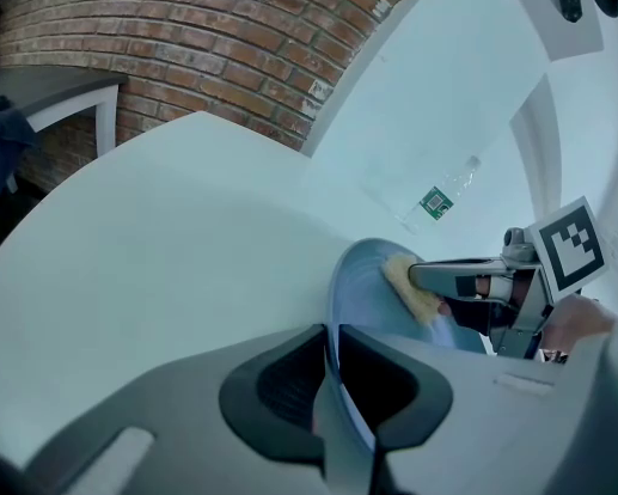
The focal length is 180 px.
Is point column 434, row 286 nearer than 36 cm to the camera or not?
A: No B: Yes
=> B
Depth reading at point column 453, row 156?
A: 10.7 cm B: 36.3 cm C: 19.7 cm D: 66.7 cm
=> B
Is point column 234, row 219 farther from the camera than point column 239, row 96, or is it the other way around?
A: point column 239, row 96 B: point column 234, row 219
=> A
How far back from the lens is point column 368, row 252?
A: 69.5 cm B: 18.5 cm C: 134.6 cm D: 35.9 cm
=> B
